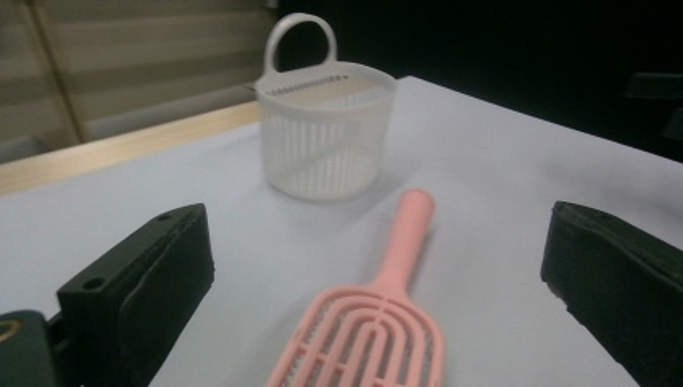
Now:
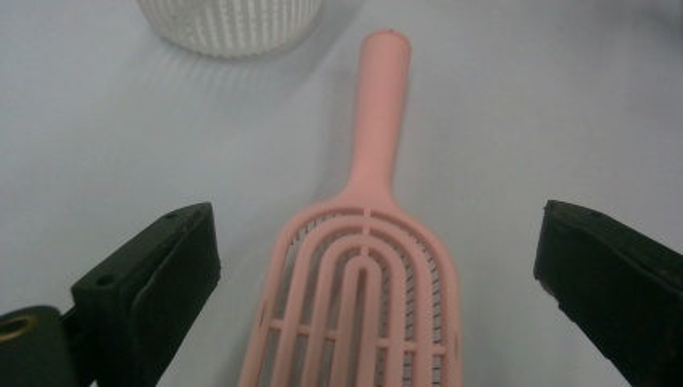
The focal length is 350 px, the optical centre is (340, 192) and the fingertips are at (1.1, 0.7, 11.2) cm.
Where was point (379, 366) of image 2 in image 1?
out of view
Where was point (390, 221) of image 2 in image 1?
[401, 307]
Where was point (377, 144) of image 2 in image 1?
[400, 257]
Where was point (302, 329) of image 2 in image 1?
[320, 356]
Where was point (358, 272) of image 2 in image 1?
[370, 331]
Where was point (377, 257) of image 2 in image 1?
[386, 326]
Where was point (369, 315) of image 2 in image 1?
[372, 361]
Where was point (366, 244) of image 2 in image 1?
[379, 316]
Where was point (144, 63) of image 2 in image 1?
[253, 198]
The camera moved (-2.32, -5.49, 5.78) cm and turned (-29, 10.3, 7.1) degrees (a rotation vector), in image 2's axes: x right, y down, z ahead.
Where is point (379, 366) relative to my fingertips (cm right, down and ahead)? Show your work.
Match in image 1: out of view, so can't triangulate
Depth ≈ 12.1 cm
Right of the camera = (x − centre x) × depth / focal length = (379 − 340) × 12.1 / 350 = 1.3 cm
Down from the camera = (y − centre y) × depth / focal length = (366 − 192) × 12.1 / 350 = 6.0 cm
Offset = (right, down, depth) − fingertips = (1.3, 6.0, 12.1) − (1.1, 0.7, 11.2) = (0.2, 5.3, 0.9) cm
If I closed now, would that point be between the fingertips? no
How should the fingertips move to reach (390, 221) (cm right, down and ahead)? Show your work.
Match in image 1: (401, 307)
Lens distortion: small
Corrected for the turn = (401, 307) rotated by (29, -10.3, -7.1) degrees = (338, 121)
Parallax in y = 121 − 221 = -100 px
Pixels from centre = 121 − 192 = -71 px
Depth = (focal length × move down − pixels from centre × move ahead) / parallax = (350 × (-5.49) − (-71) × 5.78) / (-100) = (-1921.5 − (-410.38)) / (-100) = -1511.12 / (-100) = 15.1 cm
Right of the camera = (x − centre x) × depth / focal length = (390 − 340) × 15.1 / 350 = 2.2 cm
Down from the camera = (y − centre y) × depth / focal length = (221 − 192) × 15.1 / 350 = 1.3 cm
Offset = (right, down, depth) − fingertips = (2.2, 1.3, 15.1) − (1.1, 0.7, 11.2) = (1.1, 0.6, 3.9) cm
If I closed now, would that point be between the fingertips? no
